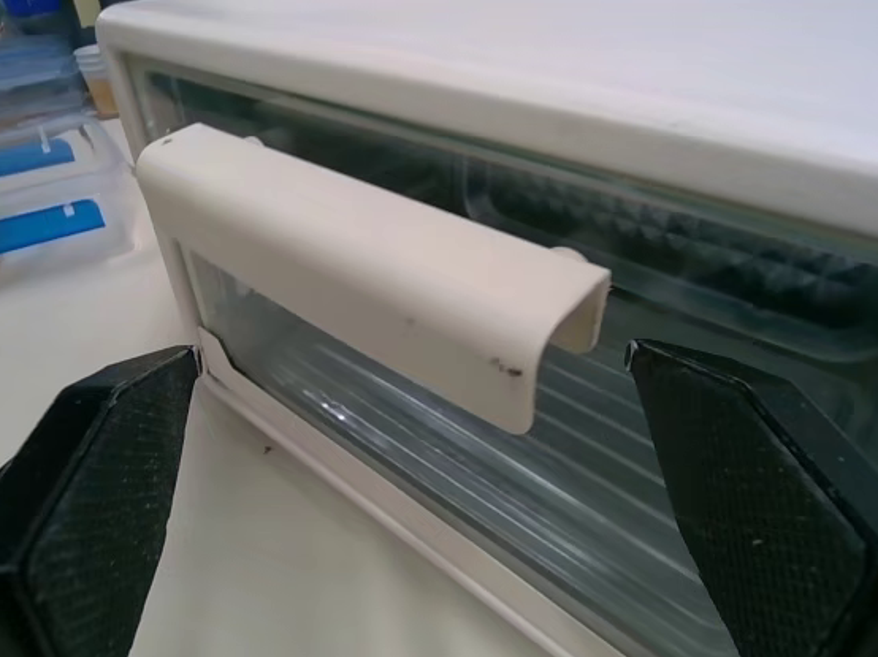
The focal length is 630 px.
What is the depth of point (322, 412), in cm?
25.9
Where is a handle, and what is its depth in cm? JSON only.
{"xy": [458, 304], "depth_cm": 10.6}
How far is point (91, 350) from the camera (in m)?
0.357
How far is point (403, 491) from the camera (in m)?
0.221
